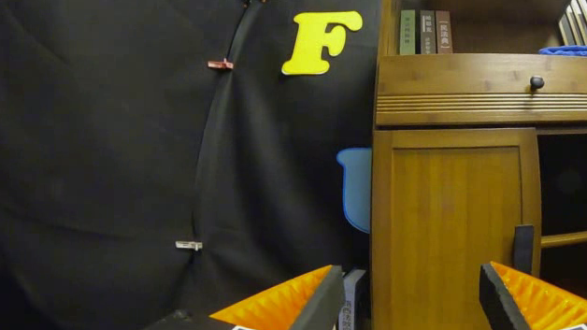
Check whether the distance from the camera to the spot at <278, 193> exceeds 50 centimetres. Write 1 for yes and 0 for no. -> 1
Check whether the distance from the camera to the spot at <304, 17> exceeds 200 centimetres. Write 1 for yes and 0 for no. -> 0
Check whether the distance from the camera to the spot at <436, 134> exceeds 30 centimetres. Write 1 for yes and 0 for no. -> 1
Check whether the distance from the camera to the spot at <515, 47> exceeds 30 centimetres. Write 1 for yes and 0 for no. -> 1
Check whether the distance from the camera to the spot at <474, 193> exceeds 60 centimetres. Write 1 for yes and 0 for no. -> 0
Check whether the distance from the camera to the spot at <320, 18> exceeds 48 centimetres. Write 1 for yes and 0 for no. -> 1
